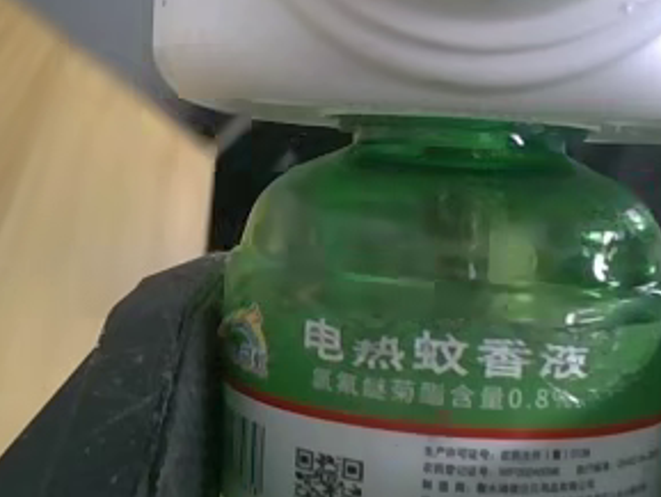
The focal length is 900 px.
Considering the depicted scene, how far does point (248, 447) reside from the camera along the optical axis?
0.078 meters

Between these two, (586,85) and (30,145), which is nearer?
(586,85)

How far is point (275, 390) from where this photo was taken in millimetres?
75

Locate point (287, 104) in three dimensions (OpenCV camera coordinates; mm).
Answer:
(-4, -12, 75)

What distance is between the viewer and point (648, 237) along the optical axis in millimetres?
79

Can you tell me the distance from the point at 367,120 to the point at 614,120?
2.1cm

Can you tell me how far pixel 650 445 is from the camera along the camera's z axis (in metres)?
0.075

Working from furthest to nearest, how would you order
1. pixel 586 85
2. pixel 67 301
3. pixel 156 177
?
pixel 156 177 → pixel 67 301 → pixel 586 85

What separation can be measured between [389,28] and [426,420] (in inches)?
1.17

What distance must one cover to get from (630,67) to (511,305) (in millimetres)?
20

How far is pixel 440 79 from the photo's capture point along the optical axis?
67 mm

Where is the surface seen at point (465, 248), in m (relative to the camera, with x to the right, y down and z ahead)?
(0.011, 0.000, 0.072)

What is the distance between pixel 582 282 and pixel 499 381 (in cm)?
1.1

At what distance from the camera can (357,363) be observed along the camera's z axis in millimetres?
71

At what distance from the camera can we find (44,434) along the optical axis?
66 mm

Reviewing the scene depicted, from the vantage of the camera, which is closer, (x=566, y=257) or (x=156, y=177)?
(x=566, y=257)

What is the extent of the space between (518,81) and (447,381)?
23 mm

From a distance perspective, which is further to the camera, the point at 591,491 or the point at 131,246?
the point at 131,246

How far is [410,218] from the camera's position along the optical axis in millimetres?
74

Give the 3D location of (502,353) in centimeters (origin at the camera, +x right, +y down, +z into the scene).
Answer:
(1.3, 0.8, 7.0)

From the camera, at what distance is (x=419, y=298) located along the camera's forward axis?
0.233 ft

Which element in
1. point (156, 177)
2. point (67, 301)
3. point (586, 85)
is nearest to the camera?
point (586, 85)

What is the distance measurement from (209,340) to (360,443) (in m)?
0.019
